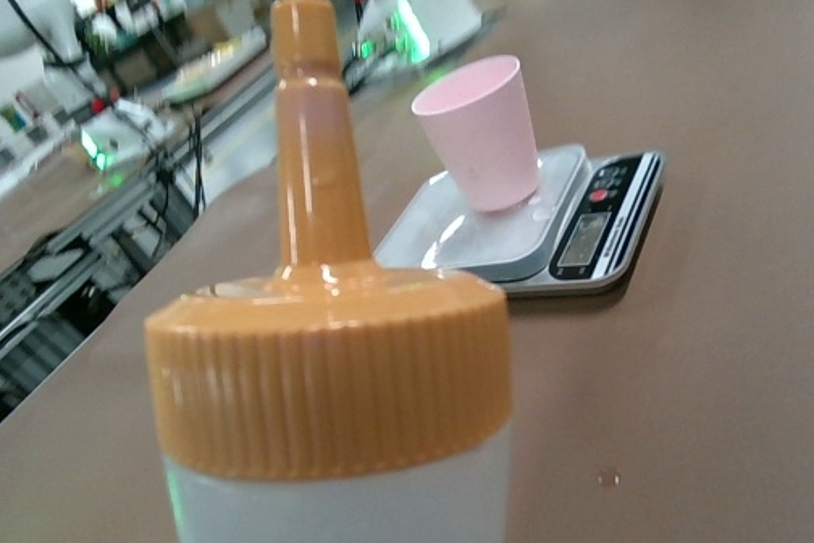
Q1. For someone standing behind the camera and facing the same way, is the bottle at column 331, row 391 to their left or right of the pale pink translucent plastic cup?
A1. left

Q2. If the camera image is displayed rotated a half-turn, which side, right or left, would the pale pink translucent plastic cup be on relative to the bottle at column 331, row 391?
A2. left

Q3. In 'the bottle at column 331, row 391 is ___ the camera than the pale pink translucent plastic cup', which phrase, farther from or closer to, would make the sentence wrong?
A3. farther from

